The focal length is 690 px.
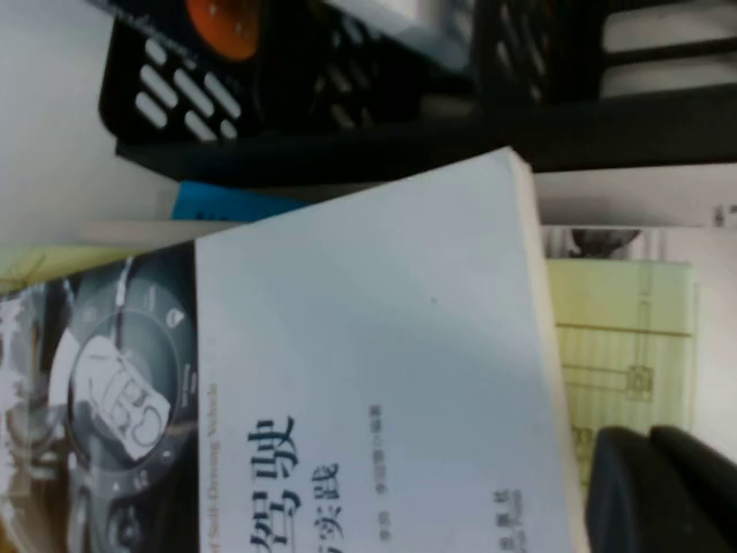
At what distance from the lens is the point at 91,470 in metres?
0.241

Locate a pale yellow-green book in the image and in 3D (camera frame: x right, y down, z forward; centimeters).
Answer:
(628,357), at (6.3, 1.7, 16.3)

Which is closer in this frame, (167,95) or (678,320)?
(678,320)

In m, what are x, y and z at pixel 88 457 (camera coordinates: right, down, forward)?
(-0.094, 0.060, 0.243)

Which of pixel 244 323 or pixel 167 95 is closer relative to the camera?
pixel 244 323

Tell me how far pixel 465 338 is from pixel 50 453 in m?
0.168

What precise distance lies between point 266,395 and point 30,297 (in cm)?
12.8

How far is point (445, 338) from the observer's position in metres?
0.178

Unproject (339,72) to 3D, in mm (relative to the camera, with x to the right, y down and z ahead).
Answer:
(-9, -96, 313)

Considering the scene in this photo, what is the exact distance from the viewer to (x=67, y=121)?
440 mm

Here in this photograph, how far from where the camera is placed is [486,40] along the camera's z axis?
22.5 centimetres

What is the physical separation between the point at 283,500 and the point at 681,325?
0.113 metres

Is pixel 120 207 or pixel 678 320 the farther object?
pixel 120 207

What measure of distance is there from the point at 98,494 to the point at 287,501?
8.2cm

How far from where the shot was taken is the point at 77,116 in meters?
0.437

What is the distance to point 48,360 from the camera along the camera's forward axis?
26.2 centimetres

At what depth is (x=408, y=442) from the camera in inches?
7.01

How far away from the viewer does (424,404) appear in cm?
17.8
